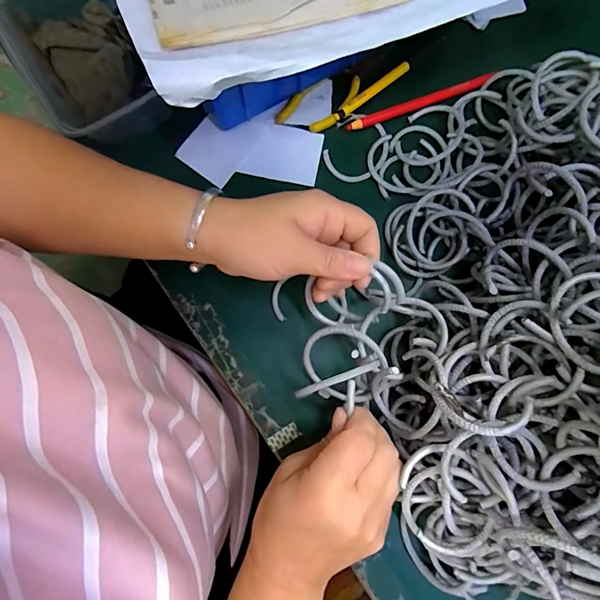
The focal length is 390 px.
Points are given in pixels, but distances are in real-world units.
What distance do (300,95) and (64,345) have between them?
29.8cm

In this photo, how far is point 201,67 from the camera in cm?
24.3

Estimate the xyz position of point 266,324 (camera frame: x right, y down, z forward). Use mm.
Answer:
(-29, 21, 337)

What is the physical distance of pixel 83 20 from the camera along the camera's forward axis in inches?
12.54

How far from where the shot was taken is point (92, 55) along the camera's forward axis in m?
0.309

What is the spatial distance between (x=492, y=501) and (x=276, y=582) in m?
0.137

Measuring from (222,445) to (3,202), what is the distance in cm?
23.4

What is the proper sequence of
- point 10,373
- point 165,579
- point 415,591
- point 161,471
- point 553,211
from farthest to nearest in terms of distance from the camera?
1. point 415,591
2. point 553,211
3. point 161,471
4. point 165,579
5. point 10,373

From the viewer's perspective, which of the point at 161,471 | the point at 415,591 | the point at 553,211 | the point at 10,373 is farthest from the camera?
the point at 415,591

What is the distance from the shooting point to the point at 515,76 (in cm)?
36.5

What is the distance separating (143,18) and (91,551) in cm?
30.5

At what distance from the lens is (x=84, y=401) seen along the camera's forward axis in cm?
18.7

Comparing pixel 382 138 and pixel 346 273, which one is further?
pixel 382 138

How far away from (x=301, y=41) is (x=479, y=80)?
204 mm

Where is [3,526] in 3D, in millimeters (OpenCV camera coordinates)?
(-107, 82, 139)

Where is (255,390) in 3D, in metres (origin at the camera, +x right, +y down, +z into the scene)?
(-0.038, 0.077, 0.328)

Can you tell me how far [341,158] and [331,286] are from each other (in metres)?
0.159

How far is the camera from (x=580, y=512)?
20.7cm

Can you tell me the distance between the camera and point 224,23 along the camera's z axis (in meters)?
0.252

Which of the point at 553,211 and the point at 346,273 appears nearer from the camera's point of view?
the point at 346,273

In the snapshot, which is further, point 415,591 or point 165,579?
point 415,591

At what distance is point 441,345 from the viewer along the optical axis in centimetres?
27.7

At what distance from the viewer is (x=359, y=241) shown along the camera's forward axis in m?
0.250
